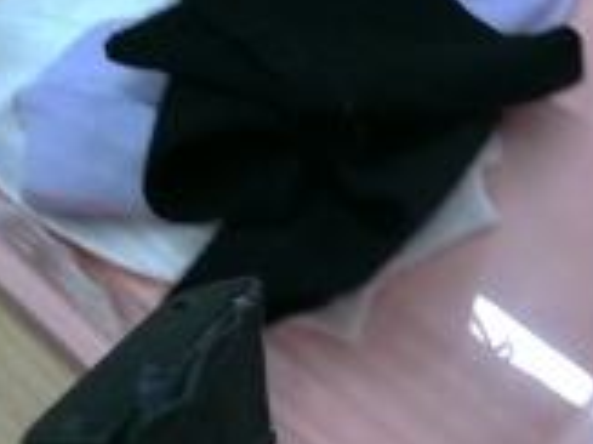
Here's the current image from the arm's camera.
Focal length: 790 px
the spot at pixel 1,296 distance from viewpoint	0.283 m
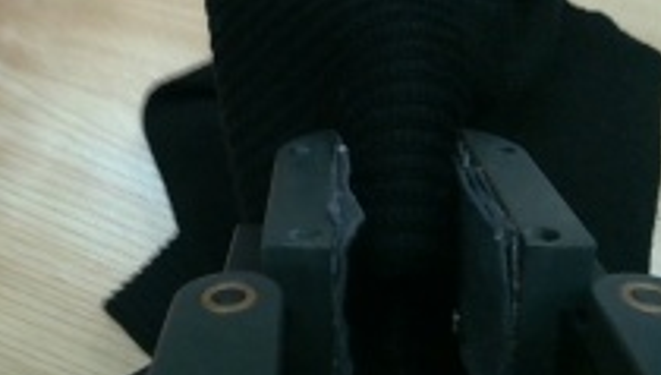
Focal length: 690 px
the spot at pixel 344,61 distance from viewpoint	0.097 m
